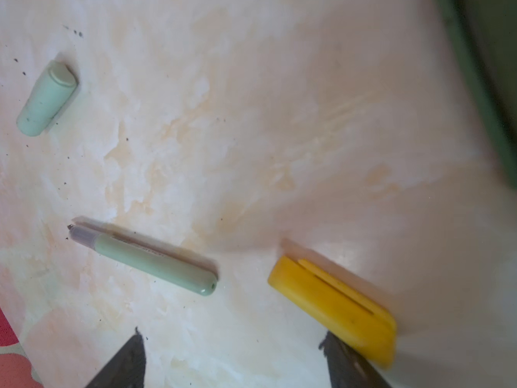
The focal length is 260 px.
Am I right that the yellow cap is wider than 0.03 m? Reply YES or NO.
NO
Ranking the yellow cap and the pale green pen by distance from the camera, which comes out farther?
The pale green pen
